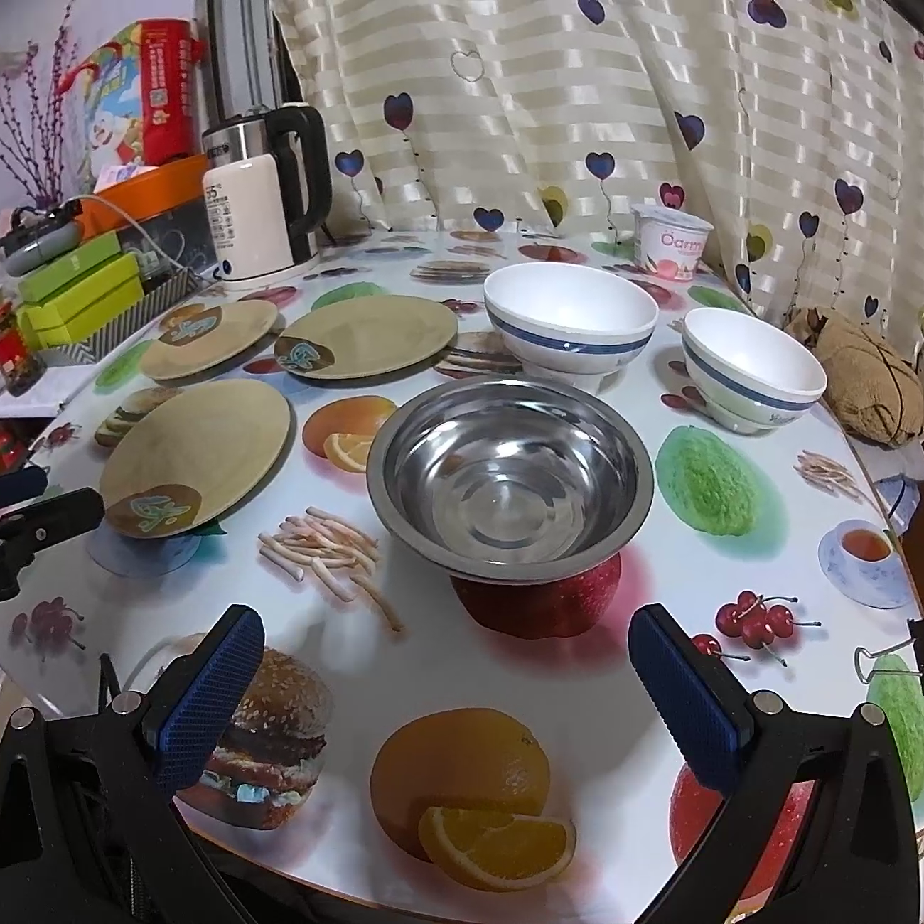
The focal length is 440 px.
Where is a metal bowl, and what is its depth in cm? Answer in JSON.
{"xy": [500, 479], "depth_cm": 22.4}
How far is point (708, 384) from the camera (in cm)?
22.9
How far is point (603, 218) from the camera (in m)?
0.560
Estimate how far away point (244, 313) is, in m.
0.398
